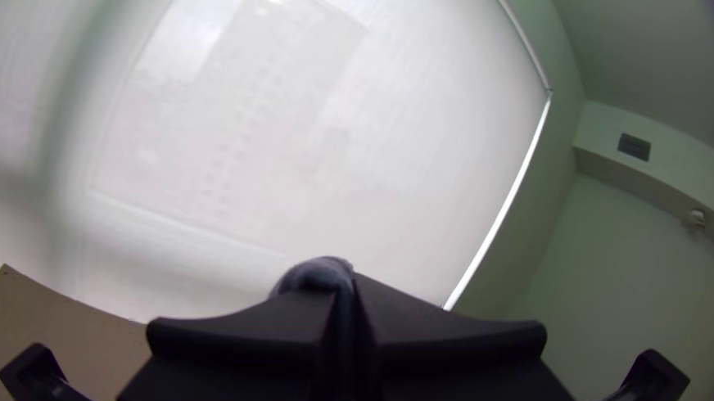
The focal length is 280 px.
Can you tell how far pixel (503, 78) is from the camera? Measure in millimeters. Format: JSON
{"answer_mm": 816}

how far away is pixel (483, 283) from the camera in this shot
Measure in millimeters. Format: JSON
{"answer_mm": 1199}

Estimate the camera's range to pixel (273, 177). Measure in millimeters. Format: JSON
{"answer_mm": 551}

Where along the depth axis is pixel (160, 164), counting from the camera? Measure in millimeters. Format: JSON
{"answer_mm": 420}

